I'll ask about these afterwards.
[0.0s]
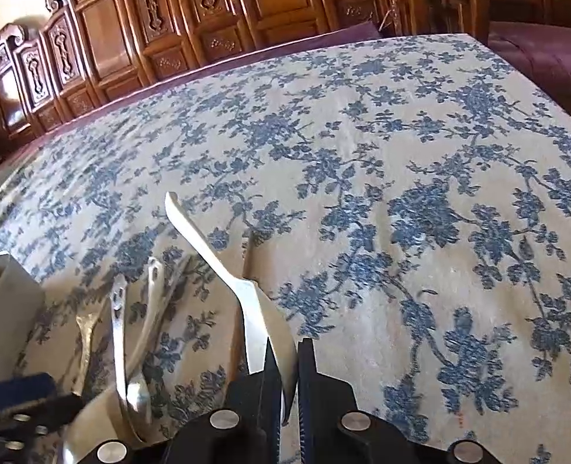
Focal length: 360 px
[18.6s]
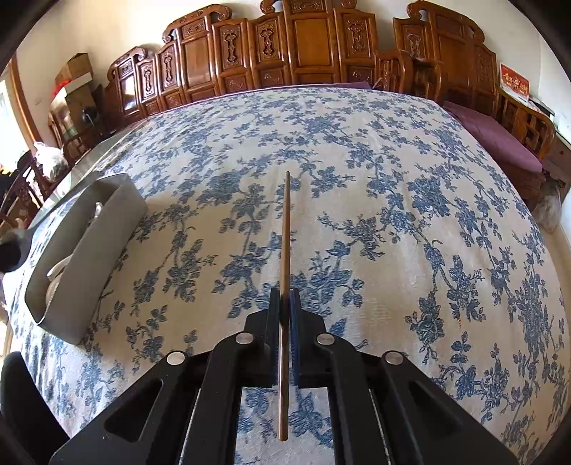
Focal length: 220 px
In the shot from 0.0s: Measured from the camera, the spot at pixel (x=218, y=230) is 28 centimetres away.
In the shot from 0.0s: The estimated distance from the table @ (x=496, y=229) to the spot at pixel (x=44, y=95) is 182 centimetres.
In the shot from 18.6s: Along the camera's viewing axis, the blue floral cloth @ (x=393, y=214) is 18 centimetres out.
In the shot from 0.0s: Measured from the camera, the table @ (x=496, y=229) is 20 centimetres away.
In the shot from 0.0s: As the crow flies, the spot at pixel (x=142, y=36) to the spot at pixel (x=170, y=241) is 126 centimetres.
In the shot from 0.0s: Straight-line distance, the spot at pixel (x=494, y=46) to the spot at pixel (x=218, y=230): 76 centimetres.
